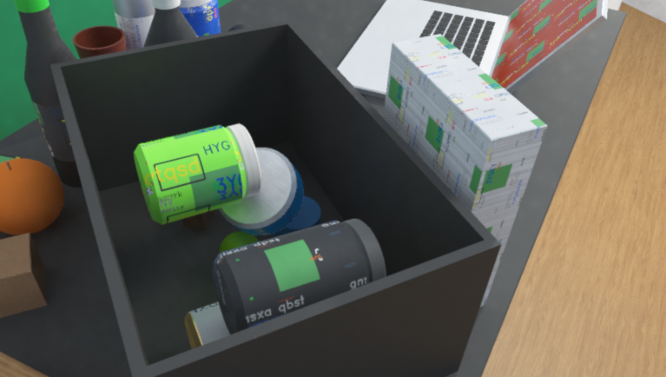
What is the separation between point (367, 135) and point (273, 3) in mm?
625

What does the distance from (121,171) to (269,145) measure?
0.187 m

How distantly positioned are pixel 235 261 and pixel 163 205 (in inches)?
4.22

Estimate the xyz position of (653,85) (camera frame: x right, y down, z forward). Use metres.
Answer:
(1.298, -0.417, 2.387)

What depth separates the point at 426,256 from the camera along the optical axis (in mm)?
511

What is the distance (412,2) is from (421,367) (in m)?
0.775

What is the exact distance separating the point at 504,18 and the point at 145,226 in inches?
29.07

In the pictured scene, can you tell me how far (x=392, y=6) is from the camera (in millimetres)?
1068

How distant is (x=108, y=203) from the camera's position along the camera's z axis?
67.3 centimetres

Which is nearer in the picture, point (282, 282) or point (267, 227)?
point (282, 282)

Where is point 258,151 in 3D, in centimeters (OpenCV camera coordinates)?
(-7.5, -3.7, 58.6)

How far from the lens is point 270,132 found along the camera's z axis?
749 millimetres

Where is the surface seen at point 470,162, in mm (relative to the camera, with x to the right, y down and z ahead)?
(107, -20, 458)

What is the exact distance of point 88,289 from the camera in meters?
0.585

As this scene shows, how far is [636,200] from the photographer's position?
1.864 m

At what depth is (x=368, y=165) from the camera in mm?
568

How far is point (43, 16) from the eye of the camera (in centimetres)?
57.3

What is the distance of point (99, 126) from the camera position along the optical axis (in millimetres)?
634

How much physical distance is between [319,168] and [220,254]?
0.274m

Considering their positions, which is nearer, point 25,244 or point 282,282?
point 282,282
